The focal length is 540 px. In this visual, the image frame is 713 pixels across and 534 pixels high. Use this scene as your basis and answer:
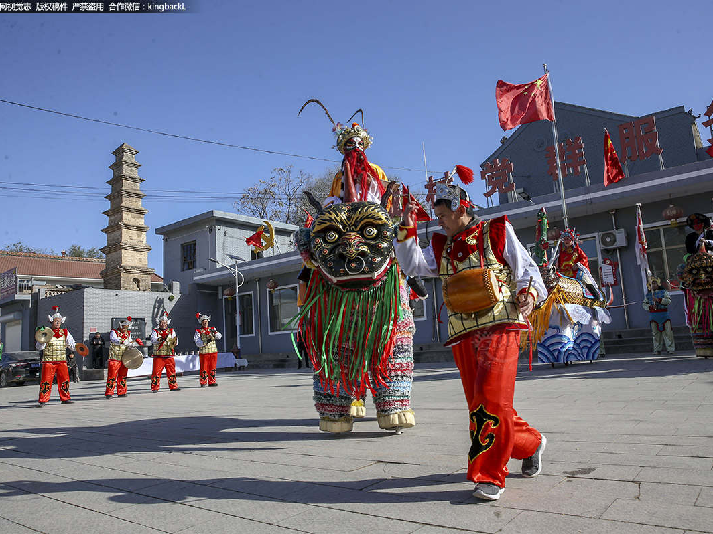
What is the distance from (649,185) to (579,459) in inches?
475

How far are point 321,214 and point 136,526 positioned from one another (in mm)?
2442

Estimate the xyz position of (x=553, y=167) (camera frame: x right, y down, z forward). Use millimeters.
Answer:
(5677, -2873, 15695)

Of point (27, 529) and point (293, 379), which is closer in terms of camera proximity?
point (27, 529)

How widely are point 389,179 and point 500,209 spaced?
1088 centimetres

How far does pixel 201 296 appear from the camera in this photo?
82.7 feet

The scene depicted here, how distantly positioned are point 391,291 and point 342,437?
131 centimetres

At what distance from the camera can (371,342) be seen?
4.15 m

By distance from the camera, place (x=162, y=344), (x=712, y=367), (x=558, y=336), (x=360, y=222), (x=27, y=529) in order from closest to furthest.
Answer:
1. (x=27, y=529)
2. (x=360, y=222)
3. (x=712, y=367)
4. (x=558, y=336)
5. (x=162, y=344)

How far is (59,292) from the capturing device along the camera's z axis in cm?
2582

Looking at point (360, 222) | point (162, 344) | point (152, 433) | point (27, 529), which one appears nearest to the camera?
point (27, 529)

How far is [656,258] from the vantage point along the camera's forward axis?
14.4 meters

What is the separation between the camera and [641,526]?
2.06 m

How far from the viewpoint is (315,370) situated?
4.51 meters

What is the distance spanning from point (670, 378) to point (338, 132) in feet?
16.9

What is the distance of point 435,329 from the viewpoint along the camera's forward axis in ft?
57.2

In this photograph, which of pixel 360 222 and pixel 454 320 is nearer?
pixel 454 320

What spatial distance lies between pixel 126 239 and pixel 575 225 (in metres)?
20.9

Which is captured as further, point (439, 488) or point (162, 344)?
point (162, 344)

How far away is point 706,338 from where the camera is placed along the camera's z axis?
880 centimetres

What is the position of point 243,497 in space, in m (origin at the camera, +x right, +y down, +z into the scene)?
(-0.58, 1.20, 2.81)

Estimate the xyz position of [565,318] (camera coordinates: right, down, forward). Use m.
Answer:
(3.60, 0.88, 9.36)

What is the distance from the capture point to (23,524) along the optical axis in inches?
102
